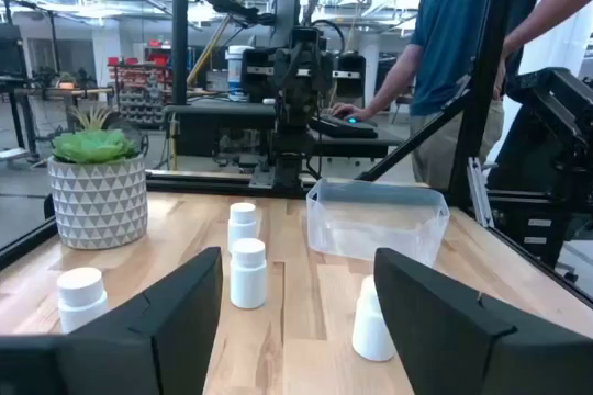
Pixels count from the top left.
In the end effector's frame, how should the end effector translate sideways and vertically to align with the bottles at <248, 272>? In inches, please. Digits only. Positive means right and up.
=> (-1.3, -6.1)
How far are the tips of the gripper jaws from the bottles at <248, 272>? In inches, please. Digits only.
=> 11.6
